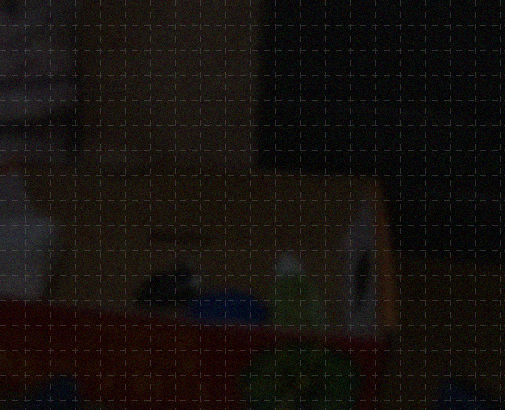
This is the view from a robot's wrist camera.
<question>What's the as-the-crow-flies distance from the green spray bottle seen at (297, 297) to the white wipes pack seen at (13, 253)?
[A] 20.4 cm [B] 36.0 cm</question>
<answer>[A] 20.4 cm</answer>
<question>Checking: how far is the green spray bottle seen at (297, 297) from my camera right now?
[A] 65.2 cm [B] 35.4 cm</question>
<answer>[B] 35.4 cm</answer>
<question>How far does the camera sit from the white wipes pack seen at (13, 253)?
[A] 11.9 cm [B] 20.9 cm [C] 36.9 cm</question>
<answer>[C] 36.9 cm</answer>
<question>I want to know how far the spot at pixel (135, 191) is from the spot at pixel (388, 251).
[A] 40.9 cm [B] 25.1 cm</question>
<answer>[B] 25.1 cm</answer>
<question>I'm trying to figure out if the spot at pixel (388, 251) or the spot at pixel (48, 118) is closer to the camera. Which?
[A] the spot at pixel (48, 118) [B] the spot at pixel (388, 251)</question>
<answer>[B] the spot at pixel (388, 251)</answer>
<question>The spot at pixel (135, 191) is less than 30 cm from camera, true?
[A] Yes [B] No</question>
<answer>[B] No</answer>
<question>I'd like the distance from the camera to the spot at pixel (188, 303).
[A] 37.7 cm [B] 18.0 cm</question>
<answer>[A] 37.7 cm</answer>
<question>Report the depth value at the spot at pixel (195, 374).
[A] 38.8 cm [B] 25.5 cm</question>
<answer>[B] 25.5 cm</answer>
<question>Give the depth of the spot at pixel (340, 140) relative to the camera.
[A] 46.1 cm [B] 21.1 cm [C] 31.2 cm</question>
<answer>[A] 46.1 cm</answer>
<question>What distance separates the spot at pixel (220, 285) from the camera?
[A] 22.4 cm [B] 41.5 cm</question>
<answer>[B] 41.5 cm</answer>
